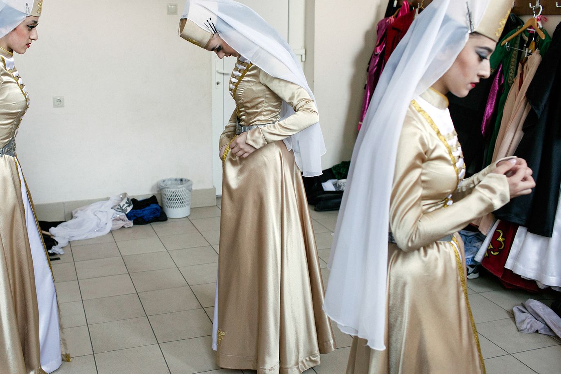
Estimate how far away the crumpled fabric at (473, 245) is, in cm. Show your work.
Edges: (469, 230), (477, 264)
Actual size ≈ 22.1 cm
Size in pixels = √((477 - 469)² + (264 - 230)²) = 35 px
Focal length ≈ 560 px
Distance from the camera = focal length · actual size / size in pixels = 560 · 22.1 / 35 = 353.6 cm
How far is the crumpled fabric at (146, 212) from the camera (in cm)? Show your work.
Edges: (127, 217), (161, 208)
Actual size ≈ 29.4 cm
Size in pixels = √((161 - 127)² + (217 - 208)²) = 35 px
Distance from the camera = focal length · actual size / size in pixels = 560 · 29.4 / 35 = 470.4 cm
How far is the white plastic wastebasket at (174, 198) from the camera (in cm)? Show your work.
Edges: (174, 177), (174, 218)
Actual size ≈ 34.4 cm
Size in pixels = 218 - 177 = 41 px
Distance from the camera = focal length · actual size / size in pixels = 560 · 34.4 / 41 = 469.9 cm
